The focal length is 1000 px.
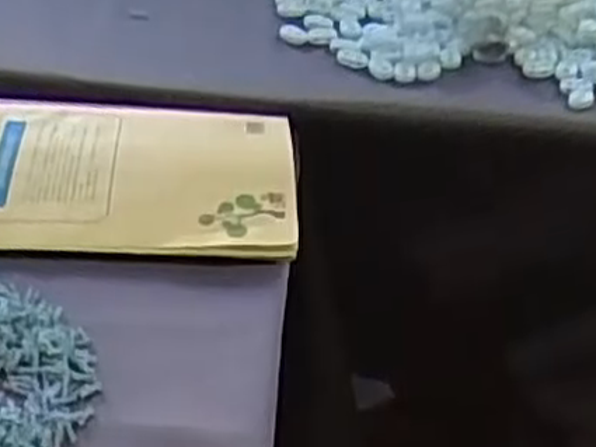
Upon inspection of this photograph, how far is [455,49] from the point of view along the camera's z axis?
0.746 metres

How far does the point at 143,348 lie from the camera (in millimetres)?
507

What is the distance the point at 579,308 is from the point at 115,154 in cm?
38.3

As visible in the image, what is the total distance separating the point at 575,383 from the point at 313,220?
26.3cm

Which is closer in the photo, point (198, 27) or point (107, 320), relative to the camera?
point (107, 320)

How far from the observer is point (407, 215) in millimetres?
708

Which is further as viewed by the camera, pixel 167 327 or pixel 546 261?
pixel 546 261

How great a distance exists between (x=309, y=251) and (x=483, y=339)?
6.43 inches

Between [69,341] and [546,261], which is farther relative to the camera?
[546,261]

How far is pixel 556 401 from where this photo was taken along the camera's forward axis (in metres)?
0.818

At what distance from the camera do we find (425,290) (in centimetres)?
75.0

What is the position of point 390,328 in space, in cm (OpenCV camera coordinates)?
(7.0, 8.0, 76.8)

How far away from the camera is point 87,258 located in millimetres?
554

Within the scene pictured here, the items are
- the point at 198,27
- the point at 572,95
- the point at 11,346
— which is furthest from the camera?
the point at 198,27

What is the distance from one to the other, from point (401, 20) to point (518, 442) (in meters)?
0.356

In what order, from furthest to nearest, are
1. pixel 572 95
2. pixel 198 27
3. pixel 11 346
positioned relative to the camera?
1. pixel 198 27
2. pixel 572 95
3. pixel 11 346

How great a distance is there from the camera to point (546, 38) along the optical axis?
0.767 metres

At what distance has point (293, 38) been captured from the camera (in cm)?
75.1

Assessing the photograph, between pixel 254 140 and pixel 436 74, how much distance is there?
0.166 metres

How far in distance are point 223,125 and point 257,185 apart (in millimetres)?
79

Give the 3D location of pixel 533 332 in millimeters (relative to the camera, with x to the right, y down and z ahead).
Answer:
(181, 85, 785)

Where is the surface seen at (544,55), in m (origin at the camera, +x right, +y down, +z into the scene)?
(0.182, -0.124, 0.753)

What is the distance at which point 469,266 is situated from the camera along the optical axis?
0.740 meters
